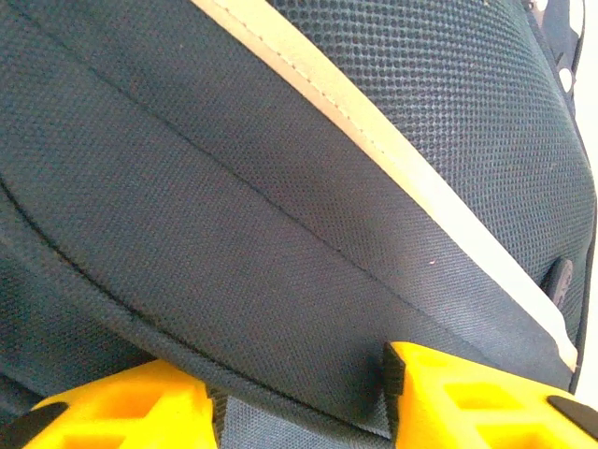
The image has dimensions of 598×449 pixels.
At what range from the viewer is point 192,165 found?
76 millimetres

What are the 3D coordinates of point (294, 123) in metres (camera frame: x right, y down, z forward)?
(-0.001, -0.023, 0.083)

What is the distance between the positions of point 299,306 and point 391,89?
0.058m

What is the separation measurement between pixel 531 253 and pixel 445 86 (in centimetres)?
7.3

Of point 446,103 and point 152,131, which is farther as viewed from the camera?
point 446,103

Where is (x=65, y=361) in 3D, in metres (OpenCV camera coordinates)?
(-0.052, 0.030, 0.080)

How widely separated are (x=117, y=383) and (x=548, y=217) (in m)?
0.148

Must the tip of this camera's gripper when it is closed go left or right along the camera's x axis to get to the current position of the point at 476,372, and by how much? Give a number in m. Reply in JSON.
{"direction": "right", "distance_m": 0.033}

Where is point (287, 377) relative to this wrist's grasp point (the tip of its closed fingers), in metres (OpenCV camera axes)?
(-0.004, 0.001, -0.008)

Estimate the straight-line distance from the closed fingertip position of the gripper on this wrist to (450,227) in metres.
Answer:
0.058

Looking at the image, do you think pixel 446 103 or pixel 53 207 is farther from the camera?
pixel 446 103

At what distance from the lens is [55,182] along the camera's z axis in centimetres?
6.5

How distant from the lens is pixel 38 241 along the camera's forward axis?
63mm

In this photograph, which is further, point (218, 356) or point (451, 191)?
point (451, 191)

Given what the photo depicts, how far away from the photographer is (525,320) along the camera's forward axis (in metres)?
0.131

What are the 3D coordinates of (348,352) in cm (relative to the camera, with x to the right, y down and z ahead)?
(1.3, 3.4, 9.7)

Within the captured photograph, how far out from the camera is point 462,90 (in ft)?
0.345

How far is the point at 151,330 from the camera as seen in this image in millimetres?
71

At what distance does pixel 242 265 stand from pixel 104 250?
0.028 metres

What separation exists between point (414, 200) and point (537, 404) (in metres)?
0.055

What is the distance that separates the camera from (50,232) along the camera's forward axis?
0.209ft

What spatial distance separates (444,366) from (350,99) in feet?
0.204

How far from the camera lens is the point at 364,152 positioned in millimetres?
91

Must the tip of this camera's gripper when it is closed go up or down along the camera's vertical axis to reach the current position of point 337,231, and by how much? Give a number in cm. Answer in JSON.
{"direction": "up", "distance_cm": 3.3}

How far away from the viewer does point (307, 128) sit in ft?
0.275
